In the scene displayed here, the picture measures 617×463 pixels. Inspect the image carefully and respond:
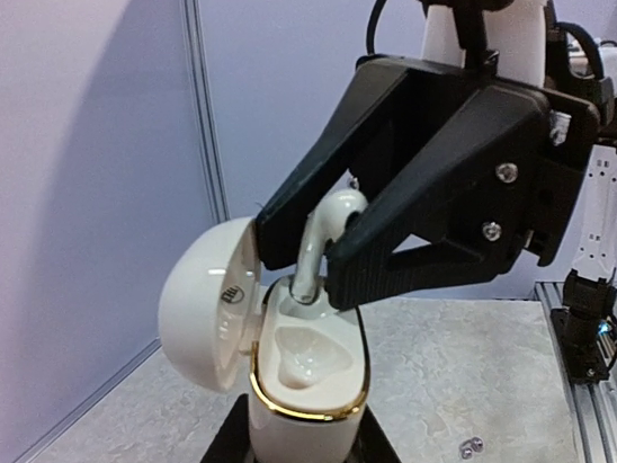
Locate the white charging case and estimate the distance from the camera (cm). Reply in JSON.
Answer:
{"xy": [309, 398], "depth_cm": 6.1}

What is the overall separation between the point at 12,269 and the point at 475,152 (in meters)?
0.589

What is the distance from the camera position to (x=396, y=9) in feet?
2.080

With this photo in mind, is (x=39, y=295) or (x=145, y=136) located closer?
(x=39, y=295)

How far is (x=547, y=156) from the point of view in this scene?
0.110 metres

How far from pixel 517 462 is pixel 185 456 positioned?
16.55 inches

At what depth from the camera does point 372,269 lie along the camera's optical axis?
86 millimetres

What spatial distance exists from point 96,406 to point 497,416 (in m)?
0.608

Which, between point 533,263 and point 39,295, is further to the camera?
point 533,263

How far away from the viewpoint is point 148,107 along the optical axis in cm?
69.3

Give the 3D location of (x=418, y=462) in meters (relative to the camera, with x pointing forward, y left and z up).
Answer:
(0.396, -0.134, -0.281)

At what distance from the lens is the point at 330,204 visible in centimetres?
9.3

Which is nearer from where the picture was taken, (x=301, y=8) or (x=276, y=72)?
(x=301, y=8)

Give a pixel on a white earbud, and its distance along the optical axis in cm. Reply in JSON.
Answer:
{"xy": [330, 216], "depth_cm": 9.2}

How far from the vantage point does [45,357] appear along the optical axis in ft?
1.584

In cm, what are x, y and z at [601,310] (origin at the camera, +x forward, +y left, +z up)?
(45.1, -43.8, -12.3)

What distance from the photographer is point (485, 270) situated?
0.395 feet

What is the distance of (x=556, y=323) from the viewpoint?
0.573 meters

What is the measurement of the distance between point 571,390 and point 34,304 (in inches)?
31.78
